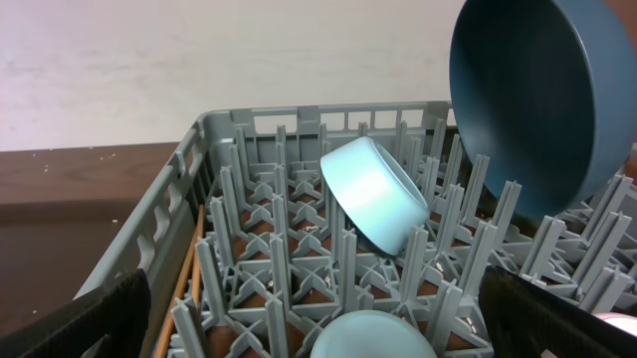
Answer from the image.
Q1. How much left-right adjustment before the fingers are lined up with the light-blue cup at (372, 187) (inches)? Answer in a sentence.
A1. My estimate is 1.8 inches to the right.

Q2. What advance is still needed to bring the fingertips level with the light-blue cup at (372, 187) (inches)? Tell me briefly.
A2. 6.6 inches from the fingertips.

